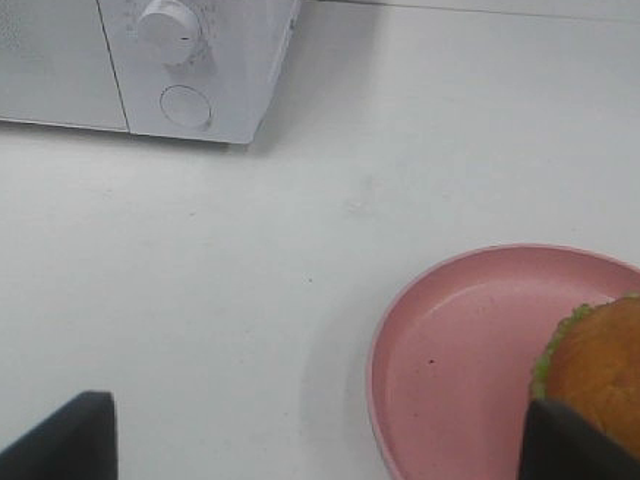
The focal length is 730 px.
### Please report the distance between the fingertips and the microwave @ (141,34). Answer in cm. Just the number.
39.3

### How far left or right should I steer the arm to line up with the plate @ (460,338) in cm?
right: 8.2

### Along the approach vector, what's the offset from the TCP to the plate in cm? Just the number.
26.5

